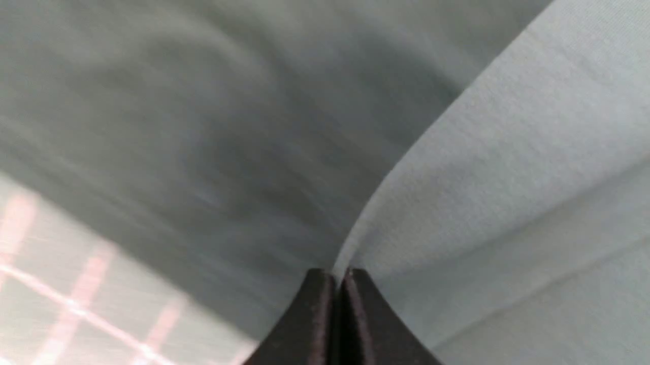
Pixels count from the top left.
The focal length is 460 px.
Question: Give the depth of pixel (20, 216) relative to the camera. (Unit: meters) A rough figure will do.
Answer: Close to 0.22 m.

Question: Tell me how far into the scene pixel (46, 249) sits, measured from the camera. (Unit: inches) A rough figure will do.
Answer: It's about 9 in away.

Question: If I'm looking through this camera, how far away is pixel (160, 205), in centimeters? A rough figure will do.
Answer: Its depth is about 21 cm.

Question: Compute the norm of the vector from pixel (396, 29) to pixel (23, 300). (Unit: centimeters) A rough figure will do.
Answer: Straight line: 22 cm.

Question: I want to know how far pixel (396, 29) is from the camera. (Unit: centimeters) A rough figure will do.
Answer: Roughly 18 cm.

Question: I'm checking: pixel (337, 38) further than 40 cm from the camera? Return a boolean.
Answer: false

